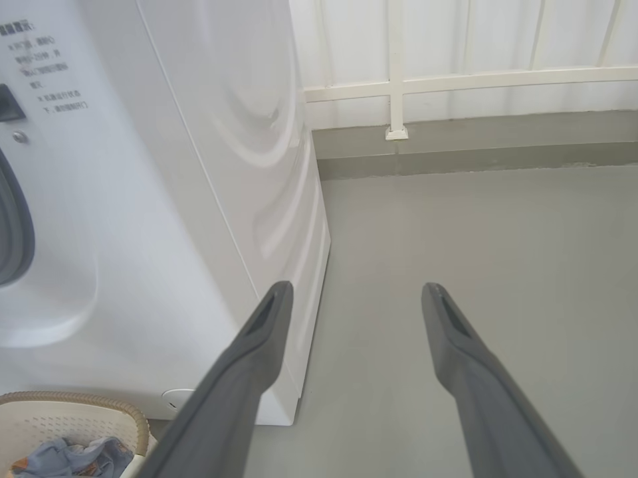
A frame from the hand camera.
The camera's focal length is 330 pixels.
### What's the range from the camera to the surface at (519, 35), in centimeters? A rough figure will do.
The surface at (519, 35) sits about 91 cm away.

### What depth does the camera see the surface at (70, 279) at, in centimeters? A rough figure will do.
It's roughly 33 cm from the lens.

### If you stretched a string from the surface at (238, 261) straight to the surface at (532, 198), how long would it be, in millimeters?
About 824 mm apart.

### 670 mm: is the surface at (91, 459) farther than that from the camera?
No

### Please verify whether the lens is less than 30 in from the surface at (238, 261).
Yes

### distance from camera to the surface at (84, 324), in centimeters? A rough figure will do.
Maybe 34 cm.

